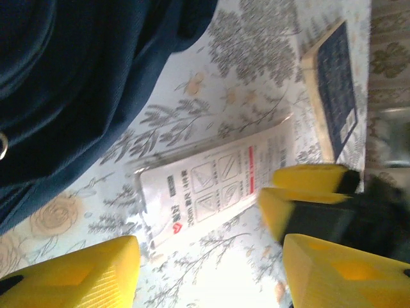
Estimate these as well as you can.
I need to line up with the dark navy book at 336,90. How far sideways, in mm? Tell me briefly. That's 192 millimeters right.
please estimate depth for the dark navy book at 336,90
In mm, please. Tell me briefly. That's 374 millimeters.
